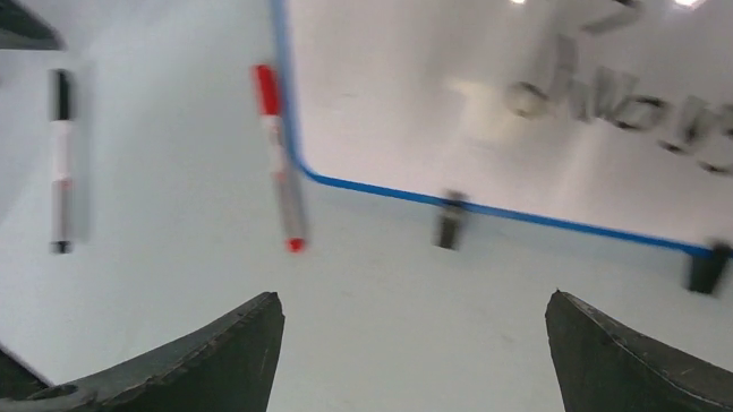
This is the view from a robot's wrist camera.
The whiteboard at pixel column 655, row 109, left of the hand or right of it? Right
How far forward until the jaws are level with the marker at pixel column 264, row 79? About 23.5cm
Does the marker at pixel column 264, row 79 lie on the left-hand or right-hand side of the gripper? Left
